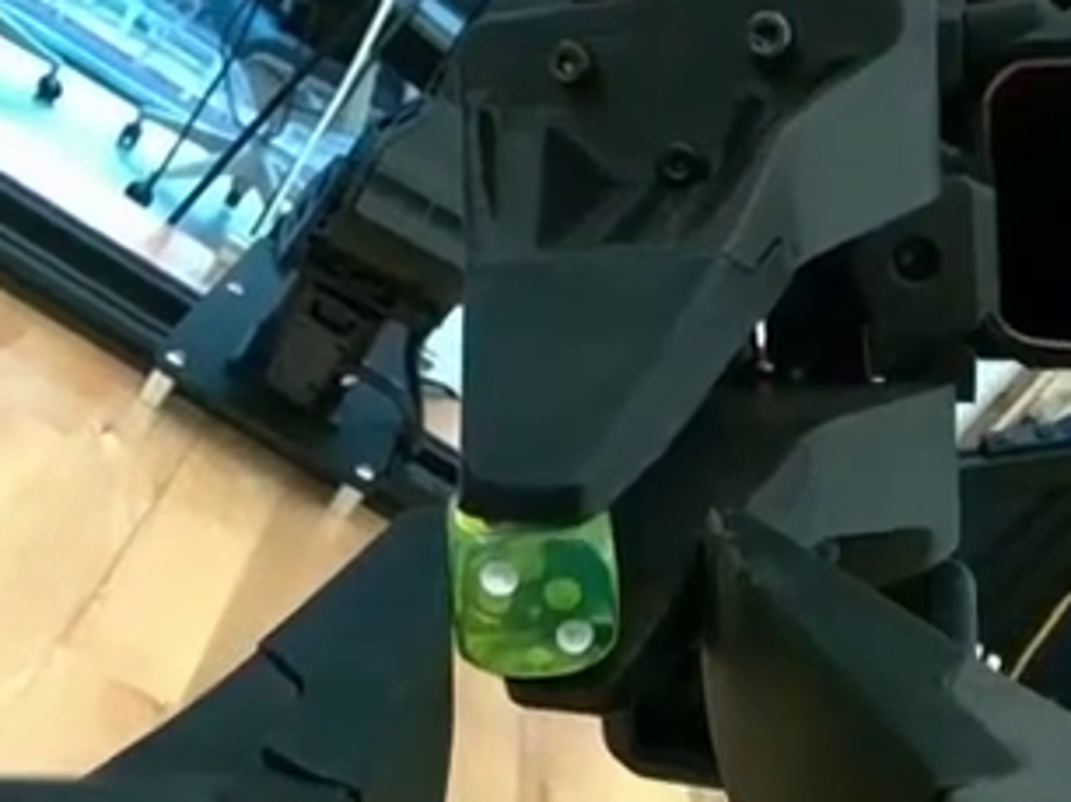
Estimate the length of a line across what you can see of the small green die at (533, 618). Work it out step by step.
Real size ≈ 1.4 cm
Opposite edges: (533, 527), (533, 677)
Size in pixels = 677 − 527 = 150 px
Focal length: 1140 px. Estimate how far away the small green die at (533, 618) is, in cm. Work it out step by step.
Depth = focal length × real size / size in pixels = 1140 × 1.4 / 150 = 10.6 cm
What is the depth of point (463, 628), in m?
0.102
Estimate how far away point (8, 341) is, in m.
0.520
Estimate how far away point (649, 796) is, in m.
0.526
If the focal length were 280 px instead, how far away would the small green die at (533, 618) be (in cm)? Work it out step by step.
Depth = focal length × real size / size in pixels = 280 × 1.4 / 150 = 2.6 cm
